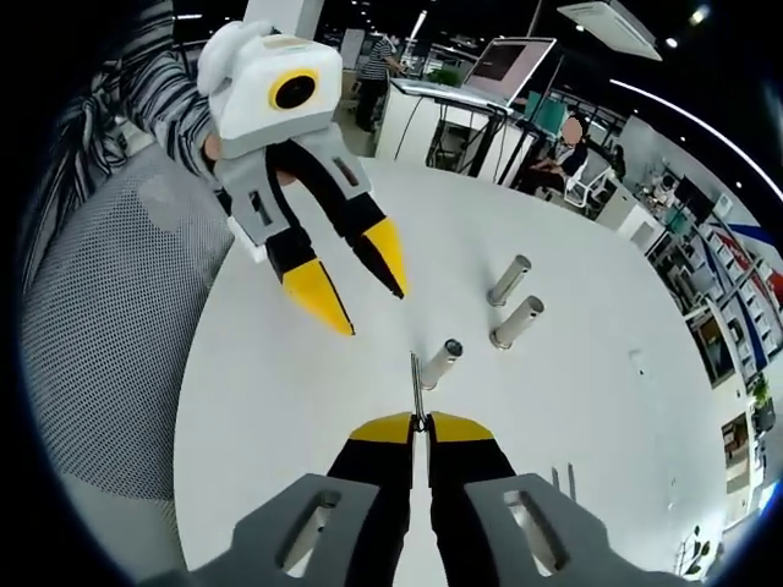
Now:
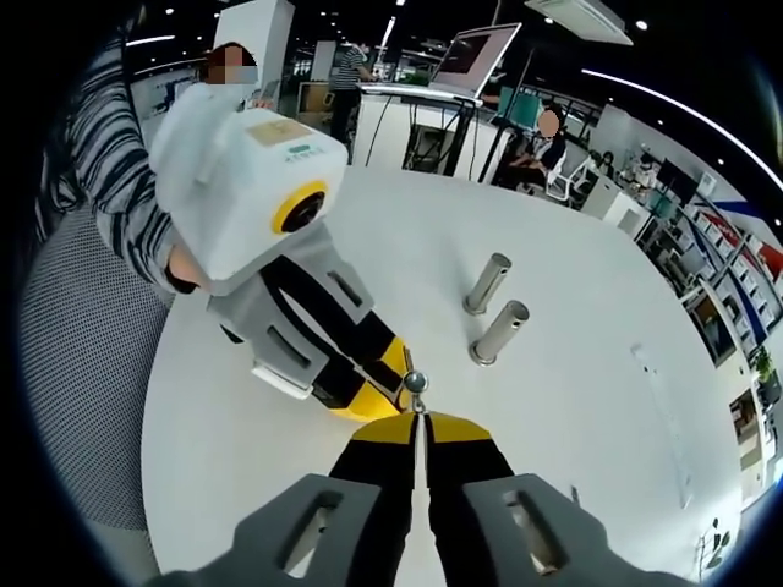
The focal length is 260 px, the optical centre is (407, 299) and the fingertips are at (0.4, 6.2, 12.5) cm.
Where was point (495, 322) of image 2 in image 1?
[514, 313]
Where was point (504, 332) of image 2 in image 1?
[522, 321]
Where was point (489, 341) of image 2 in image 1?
[508, 329]
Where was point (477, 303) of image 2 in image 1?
[499, 297]
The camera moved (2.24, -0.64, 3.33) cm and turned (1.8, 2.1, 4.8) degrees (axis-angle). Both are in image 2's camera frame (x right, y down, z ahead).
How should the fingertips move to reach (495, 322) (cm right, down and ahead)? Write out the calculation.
Match in image 1: (514, 313)
Lens distortion: too large to triangulate
Estimated depth ≈ 18.9 cm
Right of the camera ≈ 6.7 cm
Down from the camera ≈ 1.8 cm
Offset = (right, down, depth) - fingertips = (6.7, 1.8, 18.9) - (0.4, 6.2, 12.5) = (6.3, -4.4, 6.4) cm
Between the fingers? no
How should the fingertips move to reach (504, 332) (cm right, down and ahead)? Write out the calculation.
Match in image 1: (522, 321)
Lens distortion: too large to triangulate
Estimated depth ≈ 18.1 cm
Right of the camera ≈ 7.2 cm
Down from the camera ≈ 2.4 cm
Offset = (right, down, depth) - fingertips = (7.2, 2.4, 18.1) - (0.4, 6.2, 12.5) = (6.8, -3.8, 5.6) cm
Between the fingers? no
